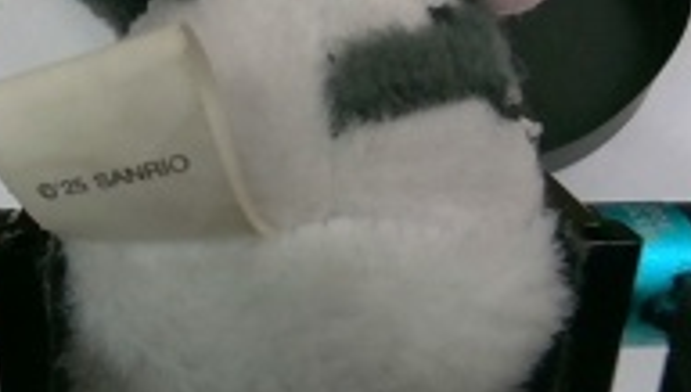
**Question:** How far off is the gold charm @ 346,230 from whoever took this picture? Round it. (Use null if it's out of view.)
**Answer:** null

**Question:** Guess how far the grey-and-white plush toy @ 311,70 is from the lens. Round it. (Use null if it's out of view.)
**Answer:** ~0.07 meters

